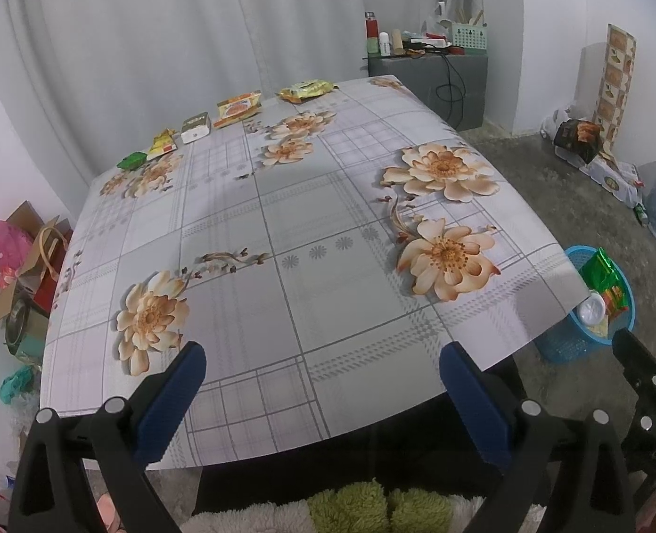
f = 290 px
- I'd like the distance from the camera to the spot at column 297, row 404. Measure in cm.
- 17.5 cm
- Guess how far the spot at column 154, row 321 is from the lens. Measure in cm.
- 23.5 cm
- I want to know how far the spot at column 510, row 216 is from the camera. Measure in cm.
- 24.0 cm
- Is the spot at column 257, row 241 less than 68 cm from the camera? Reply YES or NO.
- YES
